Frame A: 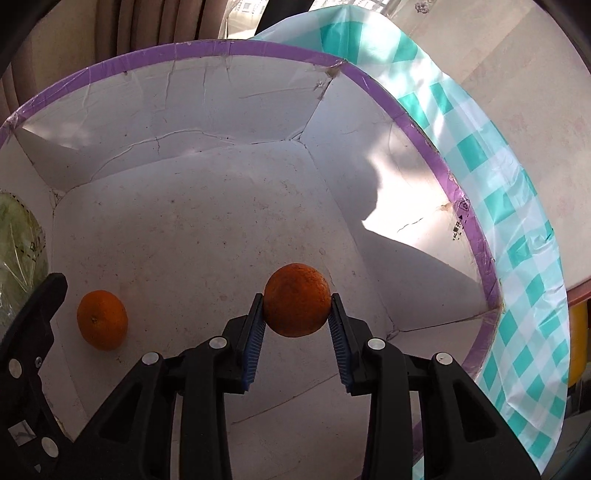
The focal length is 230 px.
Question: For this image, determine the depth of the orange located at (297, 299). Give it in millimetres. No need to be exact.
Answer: 103

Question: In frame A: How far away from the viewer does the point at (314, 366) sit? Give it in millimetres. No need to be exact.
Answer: 163

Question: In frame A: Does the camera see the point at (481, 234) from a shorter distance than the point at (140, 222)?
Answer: Yes.

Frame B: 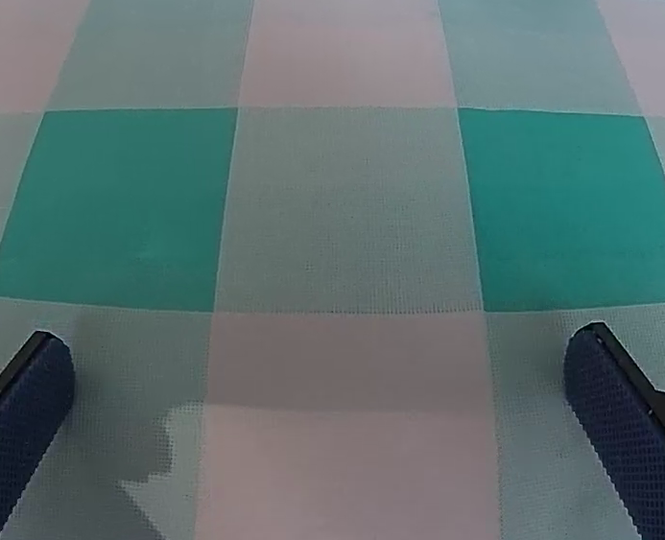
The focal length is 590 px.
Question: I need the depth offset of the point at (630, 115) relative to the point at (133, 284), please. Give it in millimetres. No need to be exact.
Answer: 21

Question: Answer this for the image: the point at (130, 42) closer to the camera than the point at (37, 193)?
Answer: No.

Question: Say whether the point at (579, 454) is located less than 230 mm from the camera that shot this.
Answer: Yes.

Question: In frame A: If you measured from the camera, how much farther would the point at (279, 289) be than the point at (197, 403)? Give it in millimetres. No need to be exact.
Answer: 58

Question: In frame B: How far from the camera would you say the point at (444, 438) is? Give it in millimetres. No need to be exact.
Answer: 113

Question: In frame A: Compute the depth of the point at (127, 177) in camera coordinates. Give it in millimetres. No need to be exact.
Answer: 166

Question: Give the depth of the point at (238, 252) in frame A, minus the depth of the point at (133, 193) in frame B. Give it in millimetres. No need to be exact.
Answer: 44

